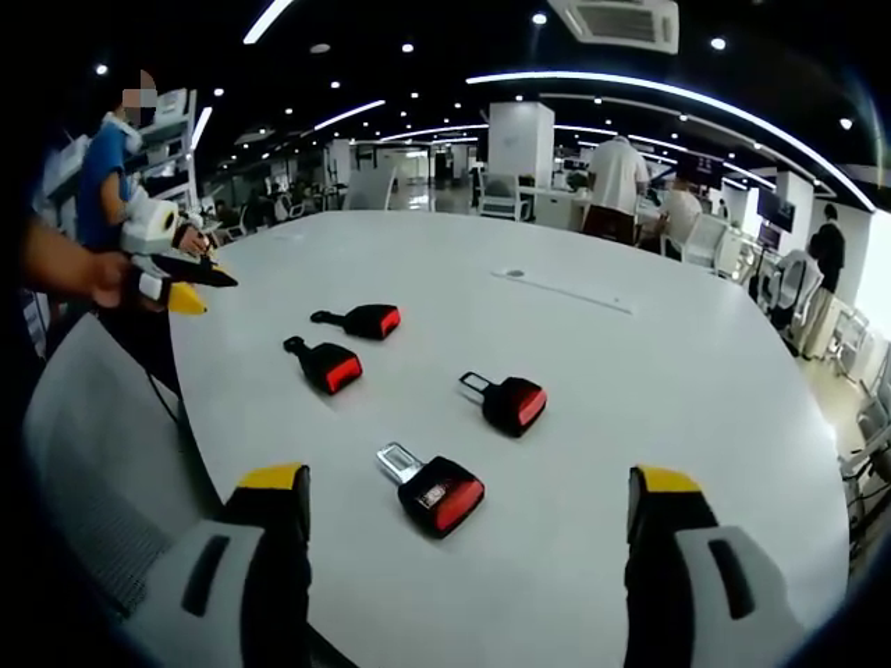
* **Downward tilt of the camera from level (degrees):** 32
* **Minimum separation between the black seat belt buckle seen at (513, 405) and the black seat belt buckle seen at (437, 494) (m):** 0.07
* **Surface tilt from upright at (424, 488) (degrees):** 77
